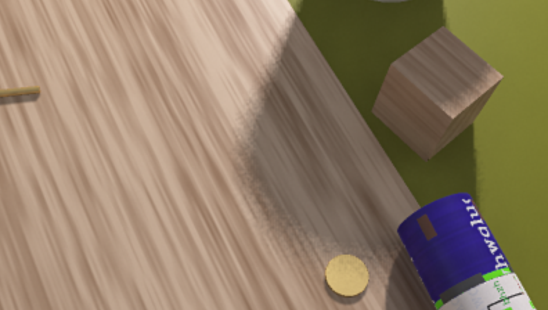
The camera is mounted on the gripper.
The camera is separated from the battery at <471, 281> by 23.4 centimetres.
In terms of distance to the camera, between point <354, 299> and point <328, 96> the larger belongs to point <328, 96>.
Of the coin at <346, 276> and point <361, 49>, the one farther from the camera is point <361, 49>.
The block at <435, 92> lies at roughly 27.4 centimetres from the camera.
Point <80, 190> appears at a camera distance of 27.1 centimetres.
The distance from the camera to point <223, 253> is 26.3 centimetres.
